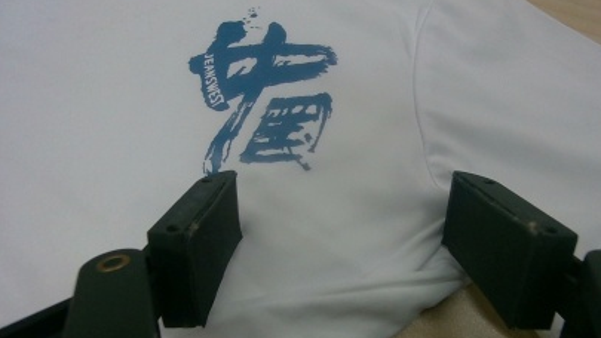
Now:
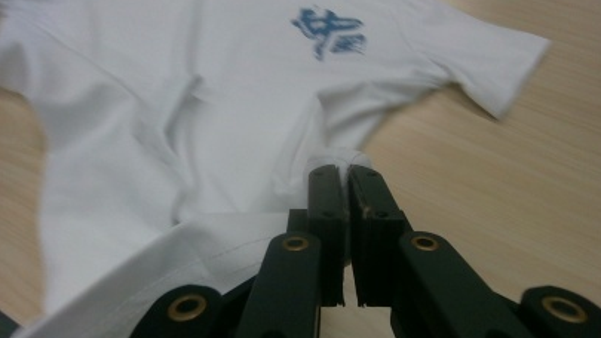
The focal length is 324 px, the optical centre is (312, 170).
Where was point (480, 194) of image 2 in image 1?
out of view
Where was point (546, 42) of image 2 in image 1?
out of view
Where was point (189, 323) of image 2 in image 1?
on the gripper
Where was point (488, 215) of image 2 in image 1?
out of view
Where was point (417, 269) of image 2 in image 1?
on the gripper
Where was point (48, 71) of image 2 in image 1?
out of view
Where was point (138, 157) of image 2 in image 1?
out of view
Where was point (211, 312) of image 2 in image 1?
on the gripper
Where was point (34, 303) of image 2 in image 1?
out of view
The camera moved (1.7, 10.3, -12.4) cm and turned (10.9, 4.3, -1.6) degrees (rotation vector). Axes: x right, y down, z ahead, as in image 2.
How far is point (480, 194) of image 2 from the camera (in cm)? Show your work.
In image 1: out of view, so can't triangulate
Depth by eye ≈ 18.4 cm
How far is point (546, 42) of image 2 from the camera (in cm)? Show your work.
In image 1: out of view, so can't triangulate
Depth by eye ≈ 28.7 cm
